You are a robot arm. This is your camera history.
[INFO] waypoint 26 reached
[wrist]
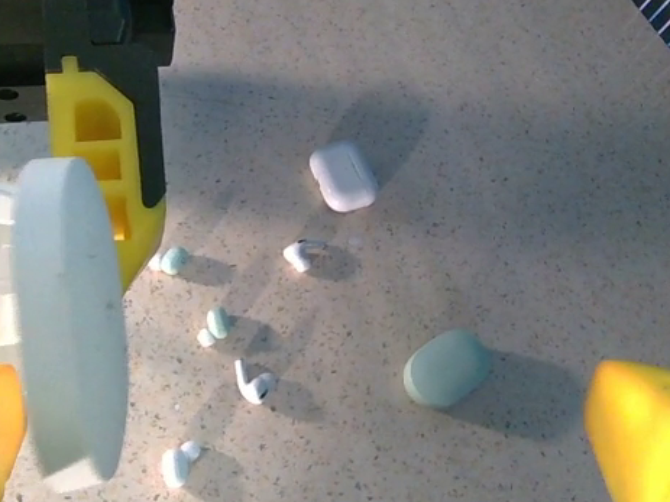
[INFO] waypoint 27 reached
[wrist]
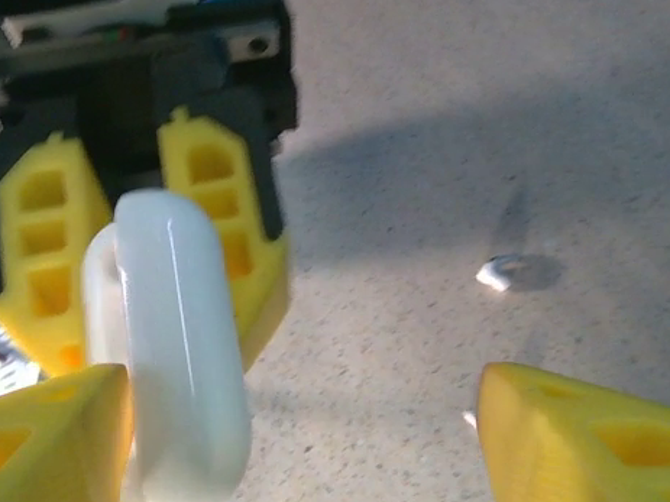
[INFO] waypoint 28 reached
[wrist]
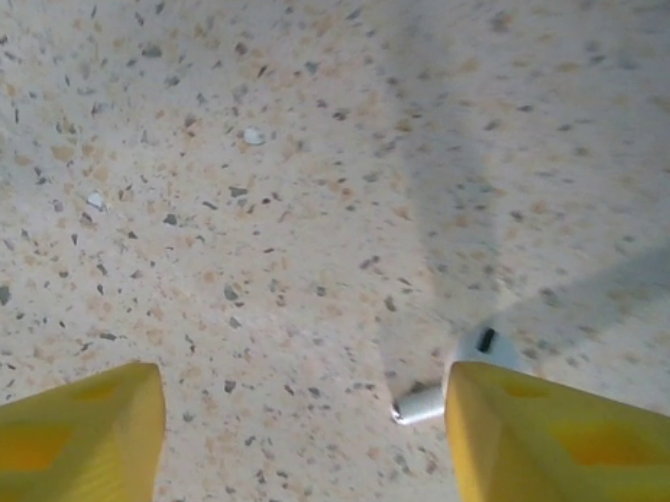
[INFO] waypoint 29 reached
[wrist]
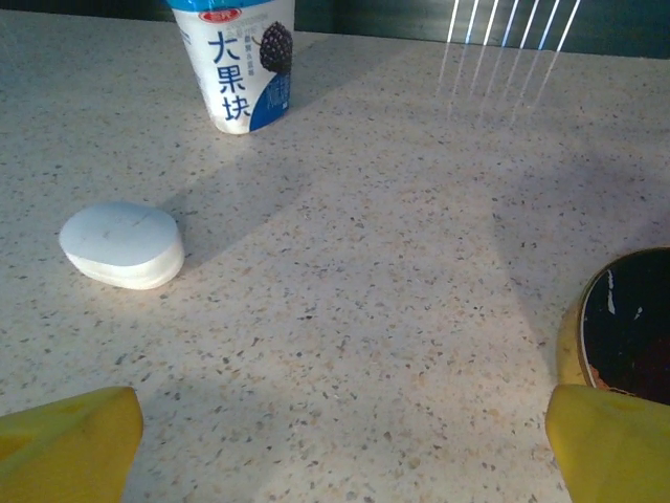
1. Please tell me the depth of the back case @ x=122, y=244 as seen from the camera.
0.196 meters
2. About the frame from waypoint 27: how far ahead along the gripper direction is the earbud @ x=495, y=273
0.261 meters
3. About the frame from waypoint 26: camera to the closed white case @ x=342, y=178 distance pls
0.447 meters
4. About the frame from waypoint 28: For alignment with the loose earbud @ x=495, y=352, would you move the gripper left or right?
right
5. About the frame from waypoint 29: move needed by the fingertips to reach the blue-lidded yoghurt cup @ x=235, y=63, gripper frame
0.066 meters to the left; 0.067 meters up; 0.215 meters forward
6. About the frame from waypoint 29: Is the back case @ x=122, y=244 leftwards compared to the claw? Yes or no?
yes
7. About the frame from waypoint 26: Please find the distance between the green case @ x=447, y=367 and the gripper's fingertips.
0.312 meters
